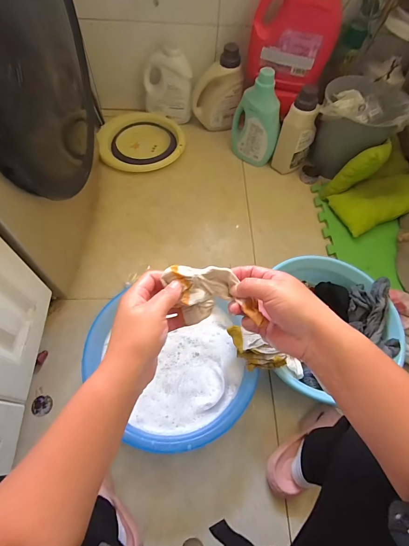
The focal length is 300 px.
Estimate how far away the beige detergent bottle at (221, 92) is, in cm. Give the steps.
Edges: (235, 42), (205, 129)
True size ≈ 33.0 cm
Apparent size = √((235 − 205)² + (129 − 42)²) = 92 px
Depth = focal length × true size ÷ apparent size = 300 × 33.0 ÷ 92 = 107.6 cm
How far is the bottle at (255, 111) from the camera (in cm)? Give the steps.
Edges: (269, 67), (248, 163)
True size ≈ 32.8 cm
Apparent size = √((269 − 248)² + (163 − 67)²) = 98 px
Depth = focal length × true size ÷ apparent size = 300 × 32.8 ÷ 98 = 100.4 cm
